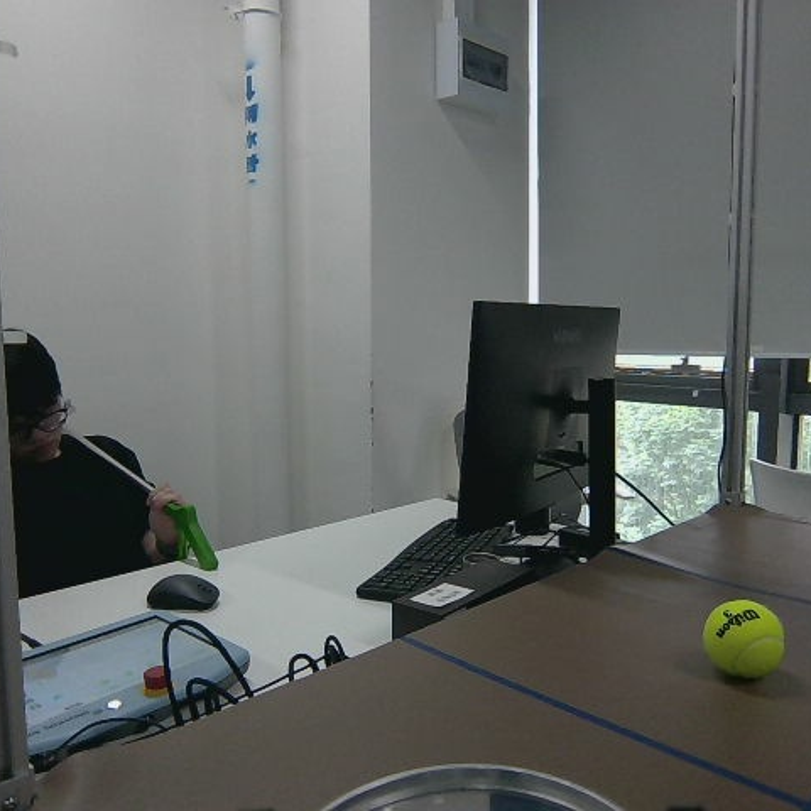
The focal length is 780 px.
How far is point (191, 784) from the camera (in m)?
0.549
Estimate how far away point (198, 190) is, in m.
2.698
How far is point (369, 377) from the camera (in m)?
2.450
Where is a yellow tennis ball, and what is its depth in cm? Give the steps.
Position in the image: (742, 629)
Edges: (743, 600), (743, 676)
Span in the image = 676 − 600 = 76 px
Actual span ≈ 6.6 cm
Depth = focal length × actual span / span in the image = 780 × 6.6 / 76 = 67.7 cm
